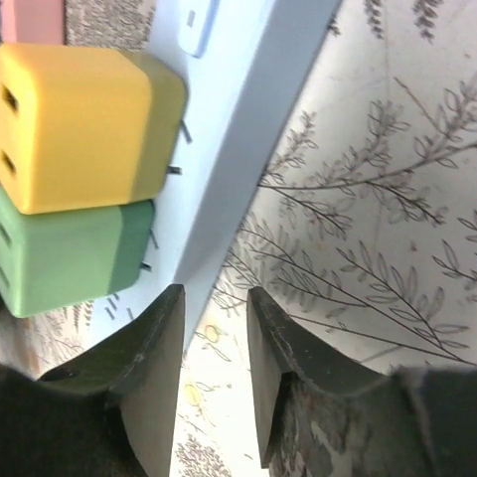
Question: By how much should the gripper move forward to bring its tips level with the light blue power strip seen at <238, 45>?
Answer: 24 mm

